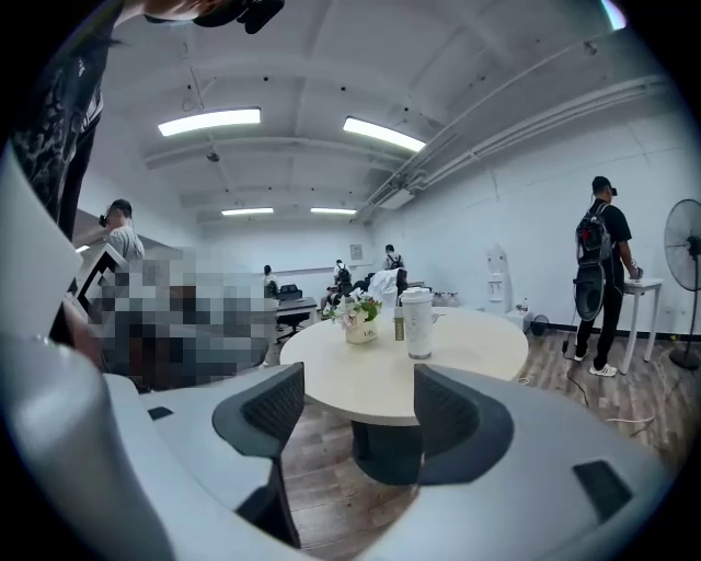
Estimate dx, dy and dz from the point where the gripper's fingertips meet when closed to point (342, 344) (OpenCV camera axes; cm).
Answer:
(-3.8, 18.5, 51.4)

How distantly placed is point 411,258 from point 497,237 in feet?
7.416

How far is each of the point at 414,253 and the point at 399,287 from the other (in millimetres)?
3053

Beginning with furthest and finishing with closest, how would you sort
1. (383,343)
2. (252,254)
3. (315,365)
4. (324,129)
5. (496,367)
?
(252,254) → (324,129) → (383,343) → (315,365) → (496,367)

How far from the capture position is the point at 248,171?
281.9cm

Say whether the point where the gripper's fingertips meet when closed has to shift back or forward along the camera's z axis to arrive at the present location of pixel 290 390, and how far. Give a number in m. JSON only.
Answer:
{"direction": "back", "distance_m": 0.030}

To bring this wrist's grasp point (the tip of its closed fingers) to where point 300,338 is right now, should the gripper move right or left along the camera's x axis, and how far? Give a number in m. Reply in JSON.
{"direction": "left", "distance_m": 0.245}

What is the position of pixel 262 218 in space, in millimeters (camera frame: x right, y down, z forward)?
(-2864, -2029, 4600)

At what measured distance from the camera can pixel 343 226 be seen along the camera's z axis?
5618 millimetres

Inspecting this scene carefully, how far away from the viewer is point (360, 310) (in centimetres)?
61.3

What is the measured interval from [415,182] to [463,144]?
123.8 cm

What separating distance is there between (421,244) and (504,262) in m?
2.076

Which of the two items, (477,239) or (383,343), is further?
(477,239)

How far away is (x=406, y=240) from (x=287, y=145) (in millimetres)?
3607

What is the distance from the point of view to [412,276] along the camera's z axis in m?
4.304

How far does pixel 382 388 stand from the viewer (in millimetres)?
329

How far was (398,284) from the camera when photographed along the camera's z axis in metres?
1.477

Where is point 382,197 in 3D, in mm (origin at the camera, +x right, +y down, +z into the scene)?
(727, -2163, 3872)

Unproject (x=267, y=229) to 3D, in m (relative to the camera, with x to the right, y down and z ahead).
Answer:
(-2.725, -1.707, 4.761)

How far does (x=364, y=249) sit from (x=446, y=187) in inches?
134.21

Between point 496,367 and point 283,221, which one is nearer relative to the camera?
point 496,367

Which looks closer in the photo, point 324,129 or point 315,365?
point 315,365

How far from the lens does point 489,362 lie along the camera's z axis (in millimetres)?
329

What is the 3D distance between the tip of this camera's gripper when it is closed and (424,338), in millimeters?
382

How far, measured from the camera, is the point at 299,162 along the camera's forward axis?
293.5cm

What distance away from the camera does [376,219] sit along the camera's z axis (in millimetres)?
5663

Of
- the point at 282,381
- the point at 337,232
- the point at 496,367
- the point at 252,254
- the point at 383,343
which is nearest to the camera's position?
the point at 282,381
